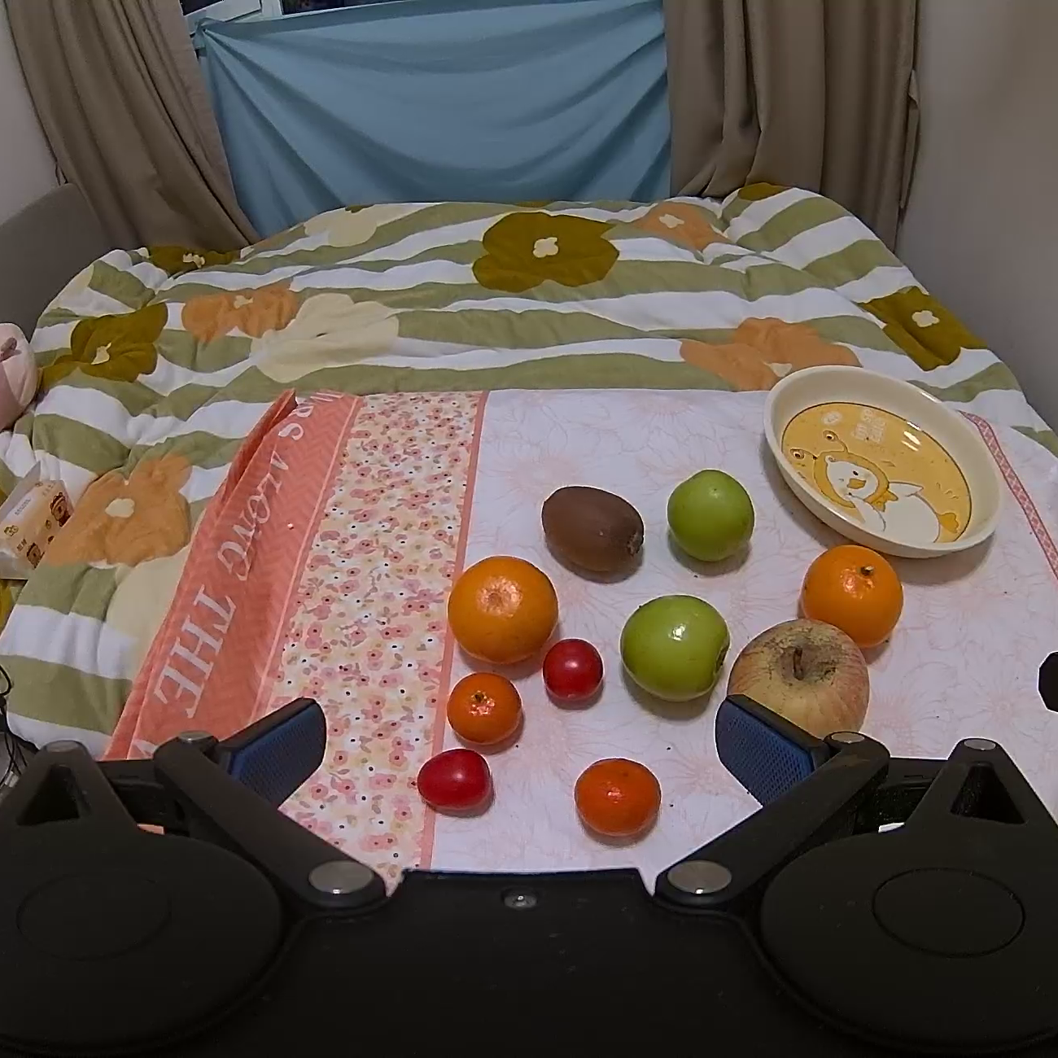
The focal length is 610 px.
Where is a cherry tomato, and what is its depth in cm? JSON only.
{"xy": [574, 666], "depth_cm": 30.3}
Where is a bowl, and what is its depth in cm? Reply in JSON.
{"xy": [872, 453], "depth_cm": 40.8}
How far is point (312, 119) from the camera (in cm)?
116.6
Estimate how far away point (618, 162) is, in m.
1.30
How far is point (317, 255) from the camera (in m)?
1.11
